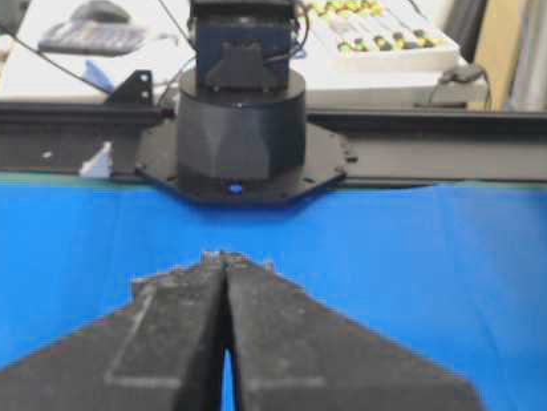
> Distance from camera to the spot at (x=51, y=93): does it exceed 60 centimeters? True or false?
true
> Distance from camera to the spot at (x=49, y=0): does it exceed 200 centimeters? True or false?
false
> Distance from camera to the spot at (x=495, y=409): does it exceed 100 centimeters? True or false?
false
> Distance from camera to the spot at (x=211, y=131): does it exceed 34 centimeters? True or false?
true
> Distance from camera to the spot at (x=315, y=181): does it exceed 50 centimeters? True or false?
true
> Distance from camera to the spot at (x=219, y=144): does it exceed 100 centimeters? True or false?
false
